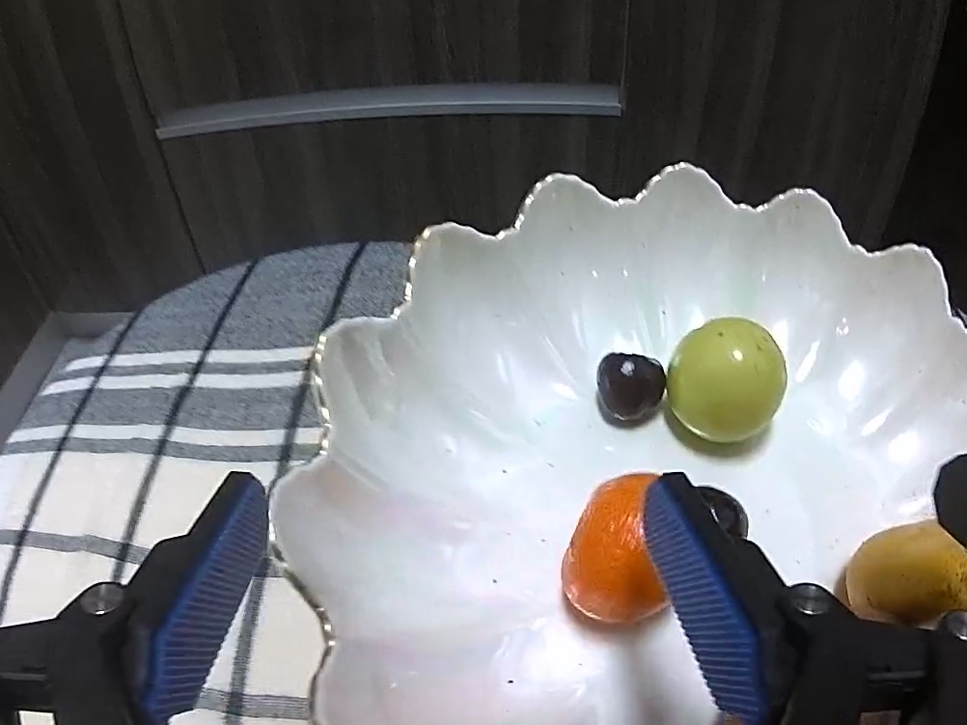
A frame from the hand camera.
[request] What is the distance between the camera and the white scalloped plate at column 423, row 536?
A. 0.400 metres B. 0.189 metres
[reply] B.
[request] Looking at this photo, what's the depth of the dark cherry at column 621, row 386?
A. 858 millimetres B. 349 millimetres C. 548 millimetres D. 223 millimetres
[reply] D.
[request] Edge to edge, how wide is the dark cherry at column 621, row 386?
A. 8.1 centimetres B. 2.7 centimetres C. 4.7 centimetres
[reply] B.
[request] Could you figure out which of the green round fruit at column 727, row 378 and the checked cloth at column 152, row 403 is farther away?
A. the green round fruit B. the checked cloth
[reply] B.
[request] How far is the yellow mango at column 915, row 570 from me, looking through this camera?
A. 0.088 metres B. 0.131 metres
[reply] B.
